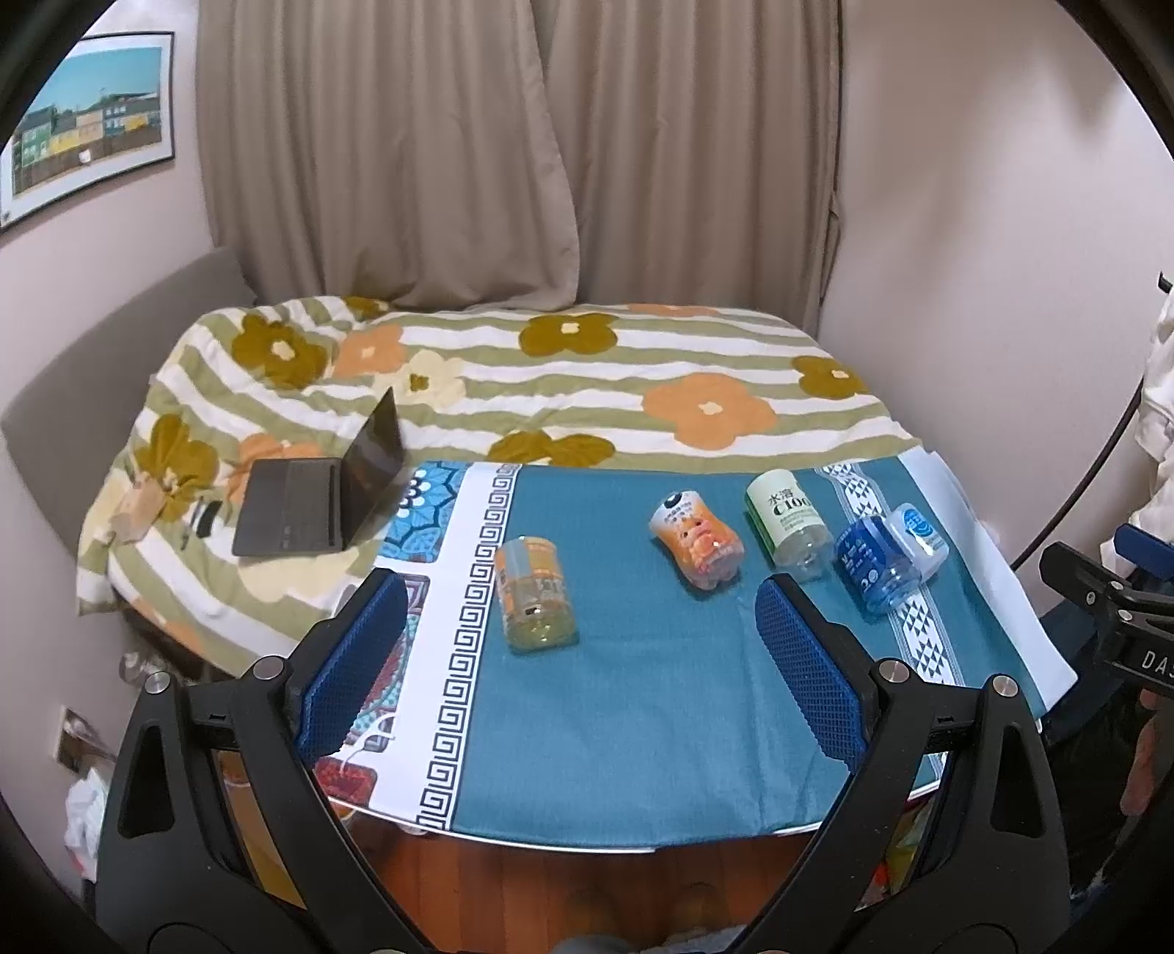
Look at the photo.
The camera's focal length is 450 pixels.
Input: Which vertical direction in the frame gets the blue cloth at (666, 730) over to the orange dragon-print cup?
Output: up
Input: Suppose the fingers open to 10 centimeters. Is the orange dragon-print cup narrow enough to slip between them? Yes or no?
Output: yes
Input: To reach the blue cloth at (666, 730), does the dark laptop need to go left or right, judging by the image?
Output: right
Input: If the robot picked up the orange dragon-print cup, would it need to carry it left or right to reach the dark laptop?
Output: left
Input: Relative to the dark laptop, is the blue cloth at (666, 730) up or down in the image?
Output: down
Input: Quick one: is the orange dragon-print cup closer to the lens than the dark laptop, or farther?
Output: closer
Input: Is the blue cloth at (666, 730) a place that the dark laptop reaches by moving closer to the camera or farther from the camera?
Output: closer
